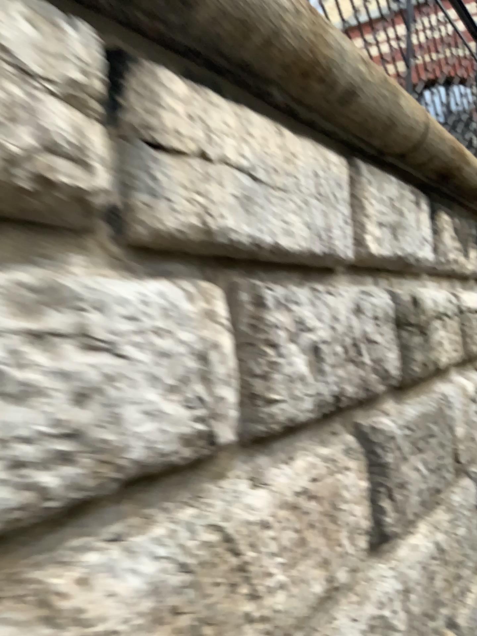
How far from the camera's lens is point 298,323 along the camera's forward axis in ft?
4.22

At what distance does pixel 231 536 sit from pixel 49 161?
74cm

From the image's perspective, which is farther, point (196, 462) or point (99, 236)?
point (196, 462)

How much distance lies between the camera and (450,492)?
2.06m

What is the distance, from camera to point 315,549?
125 cm

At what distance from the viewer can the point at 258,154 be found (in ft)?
3.97

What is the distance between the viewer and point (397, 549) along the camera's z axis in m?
1.70

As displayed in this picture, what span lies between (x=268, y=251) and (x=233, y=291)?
5.9 inches

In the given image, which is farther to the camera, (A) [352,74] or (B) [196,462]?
(A) [352,74]

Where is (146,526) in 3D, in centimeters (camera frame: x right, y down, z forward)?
(-15, 37, 91)

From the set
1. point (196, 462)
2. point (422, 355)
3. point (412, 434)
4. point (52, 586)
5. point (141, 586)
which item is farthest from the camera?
point (422, 355)

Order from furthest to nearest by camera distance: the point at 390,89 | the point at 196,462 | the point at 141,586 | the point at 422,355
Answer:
the point at 422,355
the point at 390,89
the point at 196,462
the point at 141,586

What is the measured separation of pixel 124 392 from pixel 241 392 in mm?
355

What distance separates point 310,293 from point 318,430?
1.25ft

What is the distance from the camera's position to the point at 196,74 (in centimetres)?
120

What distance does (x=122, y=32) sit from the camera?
1.03 m

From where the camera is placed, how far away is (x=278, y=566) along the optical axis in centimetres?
111

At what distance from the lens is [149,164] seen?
0.96 metres

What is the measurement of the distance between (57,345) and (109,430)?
15 cm

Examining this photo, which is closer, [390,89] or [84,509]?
[84,509]

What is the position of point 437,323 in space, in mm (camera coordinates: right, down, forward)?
(824, 49, 2203)

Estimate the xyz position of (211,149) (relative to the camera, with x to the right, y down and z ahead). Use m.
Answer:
(-0.05, -0.32, 1.07)

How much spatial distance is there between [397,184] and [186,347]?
4.60ft
